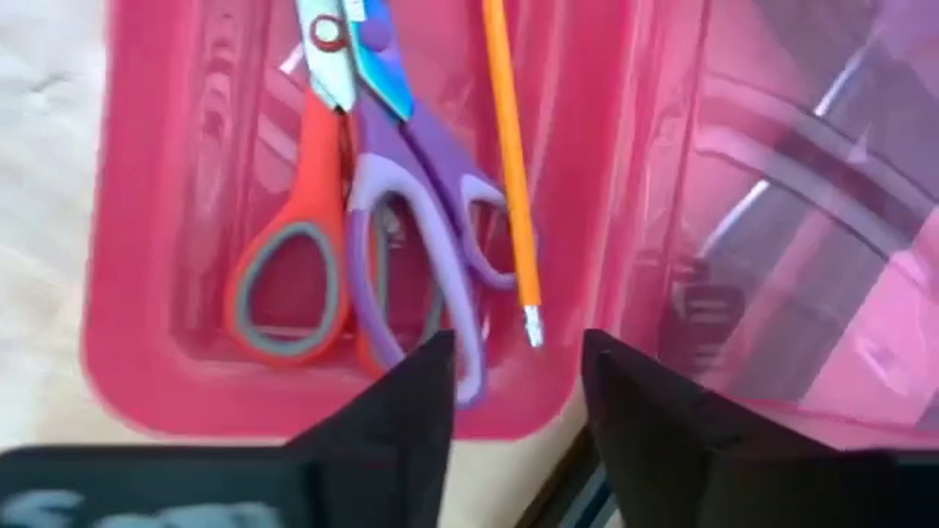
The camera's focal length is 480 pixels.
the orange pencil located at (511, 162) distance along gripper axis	7.7 cm
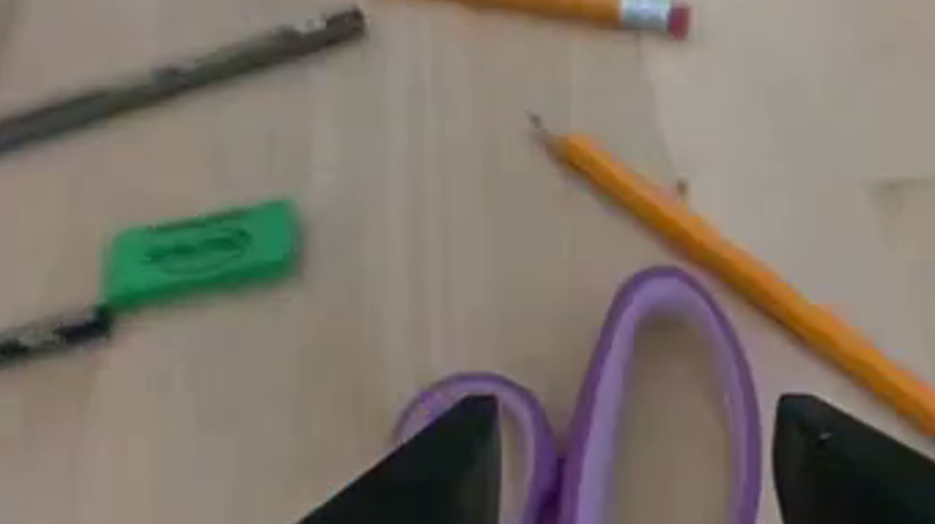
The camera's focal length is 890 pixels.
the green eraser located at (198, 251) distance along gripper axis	10.9 cm
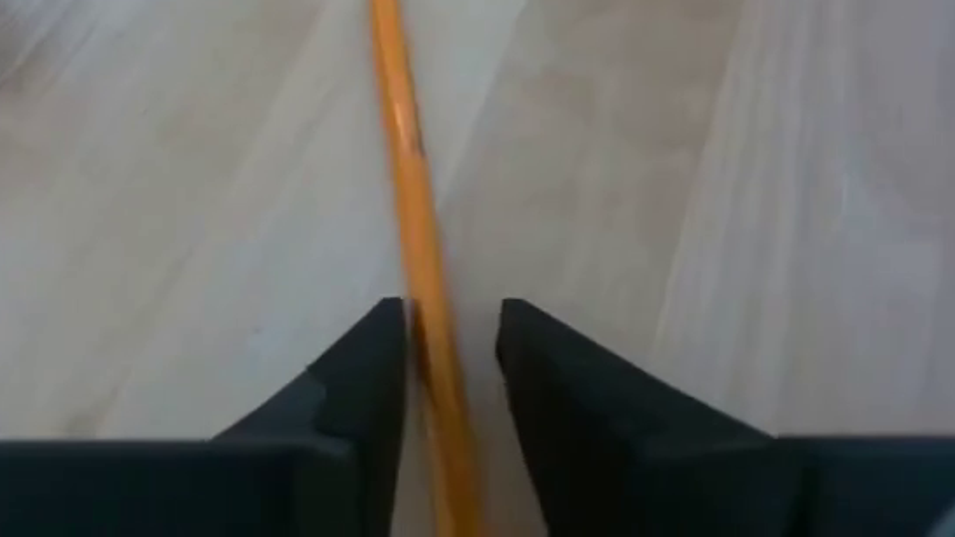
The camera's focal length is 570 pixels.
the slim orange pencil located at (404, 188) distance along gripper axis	1.1 cm
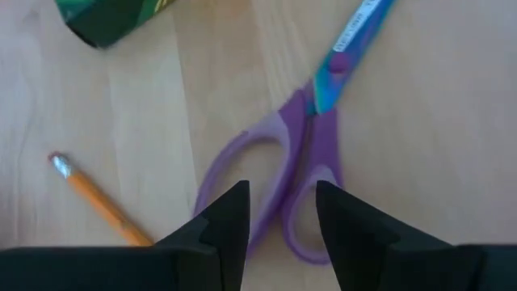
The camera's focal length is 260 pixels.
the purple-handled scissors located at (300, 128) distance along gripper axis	2.5 cm
